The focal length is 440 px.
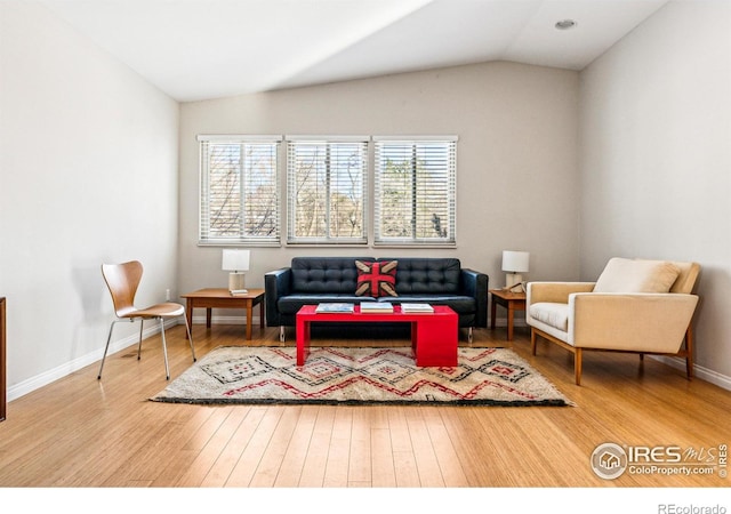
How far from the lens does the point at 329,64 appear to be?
491cm

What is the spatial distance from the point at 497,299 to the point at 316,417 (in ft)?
10.3

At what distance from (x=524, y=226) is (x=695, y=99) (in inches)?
88.4

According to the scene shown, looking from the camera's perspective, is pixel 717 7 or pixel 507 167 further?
pixel 507 167

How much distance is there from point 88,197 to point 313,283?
7.75 feet

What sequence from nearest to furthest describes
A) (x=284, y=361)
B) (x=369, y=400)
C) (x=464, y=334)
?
(x=369, y=400)
(x=284, y=361)
(x=464, y=334)

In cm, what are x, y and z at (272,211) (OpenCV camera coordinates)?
(-118, -57, 555)

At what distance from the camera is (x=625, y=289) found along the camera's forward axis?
11.7ft

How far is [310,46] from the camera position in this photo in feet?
14.3

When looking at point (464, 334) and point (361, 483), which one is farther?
point (464, 334)

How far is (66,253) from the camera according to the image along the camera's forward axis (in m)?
3.43

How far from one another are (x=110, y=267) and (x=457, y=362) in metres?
2.92

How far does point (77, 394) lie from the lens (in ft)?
9.70

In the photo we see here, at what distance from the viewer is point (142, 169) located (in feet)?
15.2

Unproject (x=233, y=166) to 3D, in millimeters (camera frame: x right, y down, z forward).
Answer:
(-1671, -1150, 5562)

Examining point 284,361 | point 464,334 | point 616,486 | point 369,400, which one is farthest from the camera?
point 464,334

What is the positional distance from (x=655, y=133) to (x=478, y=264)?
228cm

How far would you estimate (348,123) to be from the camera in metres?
5.50

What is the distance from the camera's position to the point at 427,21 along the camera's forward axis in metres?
4.19

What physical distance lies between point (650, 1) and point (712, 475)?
151 inches

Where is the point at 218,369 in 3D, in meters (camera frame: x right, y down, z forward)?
(-1.16, 0.89, 3.47)

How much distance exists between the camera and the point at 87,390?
3049 millimetres

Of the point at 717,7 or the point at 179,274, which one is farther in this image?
the point at 179,274
